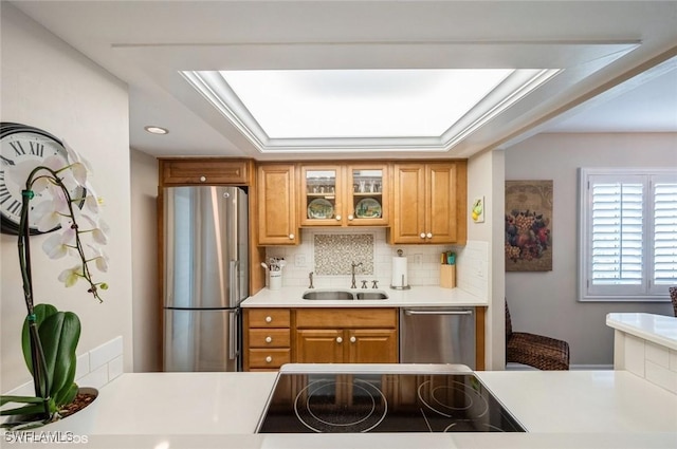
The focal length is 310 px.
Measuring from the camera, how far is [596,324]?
3.12m

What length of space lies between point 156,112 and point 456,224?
2.52m

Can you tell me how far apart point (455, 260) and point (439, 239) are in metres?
0.37

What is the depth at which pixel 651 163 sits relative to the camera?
3092 mm

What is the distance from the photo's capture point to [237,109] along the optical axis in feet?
6.06

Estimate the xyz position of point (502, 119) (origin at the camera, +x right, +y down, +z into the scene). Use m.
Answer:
(0.98, -0.62, 1.83)

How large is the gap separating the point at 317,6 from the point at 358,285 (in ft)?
8.56

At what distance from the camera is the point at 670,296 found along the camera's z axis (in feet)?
9.93

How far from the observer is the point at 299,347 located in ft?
8.27

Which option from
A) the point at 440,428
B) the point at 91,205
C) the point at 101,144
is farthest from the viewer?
the point at 101,144

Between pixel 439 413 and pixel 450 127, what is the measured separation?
6.51 ft

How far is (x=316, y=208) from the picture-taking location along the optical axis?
9.73 feet

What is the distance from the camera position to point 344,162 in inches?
114

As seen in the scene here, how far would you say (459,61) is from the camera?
116 centimetres

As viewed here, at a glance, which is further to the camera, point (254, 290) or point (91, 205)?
point (254, 290)

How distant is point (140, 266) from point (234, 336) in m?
1.01

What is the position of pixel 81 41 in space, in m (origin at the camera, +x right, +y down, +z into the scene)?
(-0.85, -0.61, 1.02)

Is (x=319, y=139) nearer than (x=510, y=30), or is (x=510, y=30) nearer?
(x=510, y=30)

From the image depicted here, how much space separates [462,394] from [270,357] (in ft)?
5.84

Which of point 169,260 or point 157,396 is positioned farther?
point 169,260

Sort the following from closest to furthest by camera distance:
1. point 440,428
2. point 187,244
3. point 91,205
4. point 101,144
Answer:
1. point 91,205
2. point 440,428
3. point 101,144
4. point 187,244

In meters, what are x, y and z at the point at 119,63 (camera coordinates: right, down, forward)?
(-0.83, -0.61, 1.17)

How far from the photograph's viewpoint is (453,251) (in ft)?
10.3
